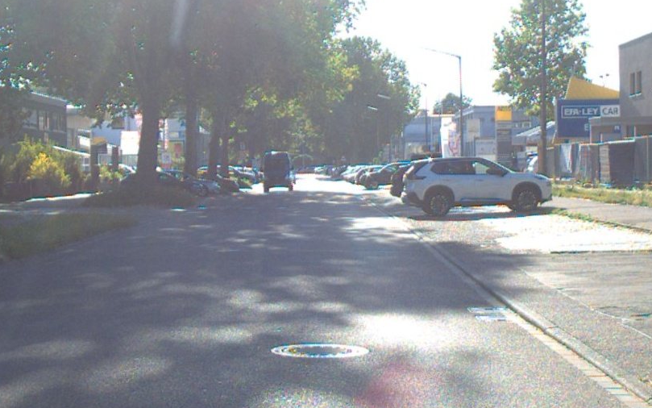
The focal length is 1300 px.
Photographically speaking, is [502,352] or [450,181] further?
[450,181]

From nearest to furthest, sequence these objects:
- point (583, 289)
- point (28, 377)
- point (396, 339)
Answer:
point (28, 377) → point (396, 339) → point (583, 289)

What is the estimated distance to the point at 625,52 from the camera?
245ft

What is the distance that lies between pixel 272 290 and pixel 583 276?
4349 millimetres

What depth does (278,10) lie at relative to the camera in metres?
55.3

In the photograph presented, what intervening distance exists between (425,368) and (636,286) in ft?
22.3

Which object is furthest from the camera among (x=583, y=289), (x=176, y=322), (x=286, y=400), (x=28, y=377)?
(x=583, y=289)

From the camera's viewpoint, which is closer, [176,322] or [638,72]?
[176,322]

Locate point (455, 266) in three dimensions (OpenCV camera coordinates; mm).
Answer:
(2072, 954, 20762)

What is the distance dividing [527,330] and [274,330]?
253cm

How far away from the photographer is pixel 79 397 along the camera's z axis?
29.7 ft

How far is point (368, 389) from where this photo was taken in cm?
936

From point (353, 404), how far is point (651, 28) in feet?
208

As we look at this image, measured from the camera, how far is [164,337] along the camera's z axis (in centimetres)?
1222

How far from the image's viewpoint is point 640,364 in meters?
10.3

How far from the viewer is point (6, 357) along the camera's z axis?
11389mm

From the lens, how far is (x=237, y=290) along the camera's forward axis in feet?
55.7

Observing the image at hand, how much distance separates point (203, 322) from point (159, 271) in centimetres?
657

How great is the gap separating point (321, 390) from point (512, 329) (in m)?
4.17

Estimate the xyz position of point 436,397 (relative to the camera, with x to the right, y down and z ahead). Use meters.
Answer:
(0.78, 1.30, 9.19)

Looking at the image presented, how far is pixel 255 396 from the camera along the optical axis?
29.9 ft

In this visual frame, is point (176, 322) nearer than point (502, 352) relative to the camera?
No

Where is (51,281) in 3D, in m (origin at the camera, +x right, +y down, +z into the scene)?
(-4.06, 1.10, 19.40)
